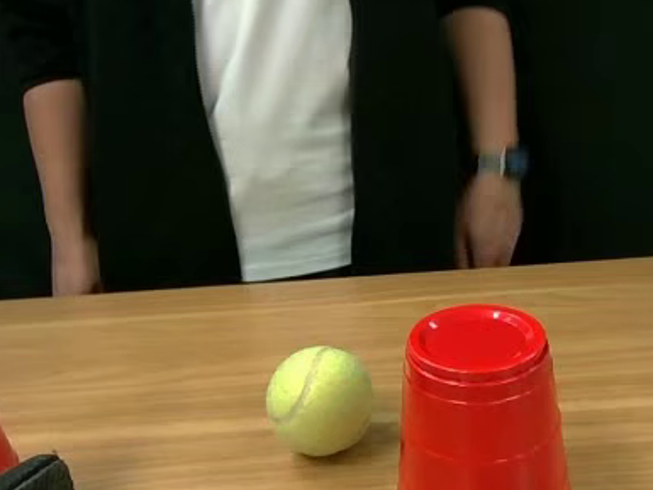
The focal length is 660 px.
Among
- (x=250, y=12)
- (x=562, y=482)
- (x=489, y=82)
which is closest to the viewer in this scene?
(x=562, y=482)

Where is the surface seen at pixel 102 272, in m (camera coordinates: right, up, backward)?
(-0.248, -0.031, -0.759)

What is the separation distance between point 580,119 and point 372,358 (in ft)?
1.733

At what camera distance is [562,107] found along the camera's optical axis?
845 millimetres

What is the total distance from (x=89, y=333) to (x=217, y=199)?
18.0cm

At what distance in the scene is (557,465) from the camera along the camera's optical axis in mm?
287

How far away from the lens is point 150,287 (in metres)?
0.738

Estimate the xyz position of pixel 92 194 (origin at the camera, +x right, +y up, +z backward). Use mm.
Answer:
(-262, 57, -769)

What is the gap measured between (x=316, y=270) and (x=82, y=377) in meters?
0.265

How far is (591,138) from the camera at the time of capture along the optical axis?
86.1 cm

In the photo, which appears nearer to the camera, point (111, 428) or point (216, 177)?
point (111, 428)

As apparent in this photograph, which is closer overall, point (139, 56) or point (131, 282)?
point (139, 56)

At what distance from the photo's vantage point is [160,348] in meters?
0.567

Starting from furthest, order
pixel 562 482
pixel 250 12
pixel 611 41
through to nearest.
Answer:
pixel 611 41
pixel 250 12
pixel 562 482

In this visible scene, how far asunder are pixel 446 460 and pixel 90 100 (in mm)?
555

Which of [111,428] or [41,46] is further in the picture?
[41,46]

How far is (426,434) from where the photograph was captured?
0.906ft

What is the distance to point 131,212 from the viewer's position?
707 millimetres

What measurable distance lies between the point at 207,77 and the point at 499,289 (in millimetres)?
341

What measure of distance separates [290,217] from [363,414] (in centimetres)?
33.3

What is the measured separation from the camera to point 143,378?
0.525 m

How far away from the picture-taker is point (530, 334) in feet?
0.910

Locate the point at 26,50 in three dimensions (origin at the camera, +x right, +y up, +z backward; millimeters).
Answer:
(-320, 209, -735)
